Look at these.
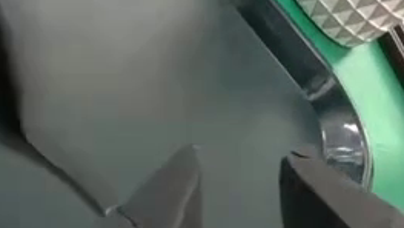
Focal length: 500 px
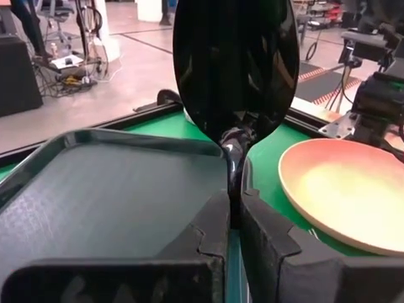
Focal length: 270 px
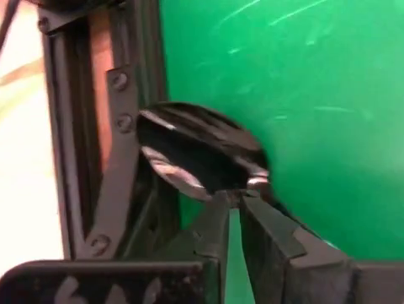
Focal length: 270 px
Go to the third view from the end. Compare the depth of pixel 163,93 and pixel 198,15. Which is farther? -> Pixel 198,15
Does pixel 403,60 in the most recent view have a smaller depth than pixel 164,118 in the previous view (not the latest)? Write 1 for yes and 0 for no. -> 1
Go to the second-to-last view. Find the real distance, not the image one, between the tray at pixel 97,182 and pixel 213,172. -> 7.5 inches
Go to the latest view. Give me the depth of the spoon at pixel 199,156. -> 4.9 inches
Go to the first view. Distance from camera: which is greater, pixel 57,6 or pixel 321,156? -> Pixel 321,156
